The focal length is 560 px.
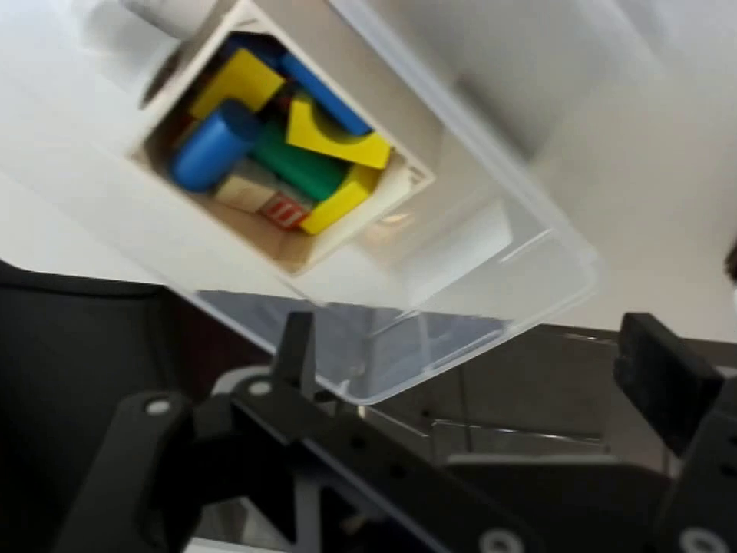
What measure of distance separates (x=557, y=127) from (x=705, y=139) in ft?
0.296

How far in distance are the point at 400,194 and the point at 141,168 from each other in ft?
0.509

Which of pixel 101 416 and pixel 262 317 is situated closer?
pixel 262 317

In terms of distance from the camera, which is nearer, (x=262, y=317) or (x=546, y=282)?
(x=546, y=282)

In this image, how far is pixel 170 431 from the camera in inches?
3.95

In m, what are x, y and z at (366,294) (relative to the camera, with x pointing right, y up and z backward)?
(-0.002, -0.015, -0.481)

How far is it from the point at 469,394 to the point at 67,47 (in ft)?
5.280

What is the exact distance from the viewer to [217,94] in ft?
1.083

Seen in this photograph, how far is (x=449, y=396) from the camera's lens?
180.5 centimetres

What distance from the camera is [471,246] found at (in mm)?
387

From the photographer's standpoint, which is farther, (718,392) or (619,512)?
(718,392)

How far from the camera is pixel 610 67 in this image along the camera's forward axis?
0.334 metres

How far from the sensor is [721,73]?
1.080 feet

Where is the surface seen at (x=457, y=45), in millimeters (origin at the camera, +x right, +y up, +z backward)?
(53, 137, -337)

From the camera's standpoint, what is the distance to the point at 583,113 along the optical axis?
35.6 centimetres

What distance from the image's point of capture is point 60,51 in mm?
351

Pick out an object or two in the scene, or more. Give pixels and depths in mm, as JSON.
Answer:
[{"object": "pale-and-red block", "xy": [284, 209], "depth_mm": 380}, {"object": "tub", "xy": [430, 331], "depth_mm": 387}]

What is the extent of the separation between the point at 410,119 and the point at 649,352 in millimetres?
218
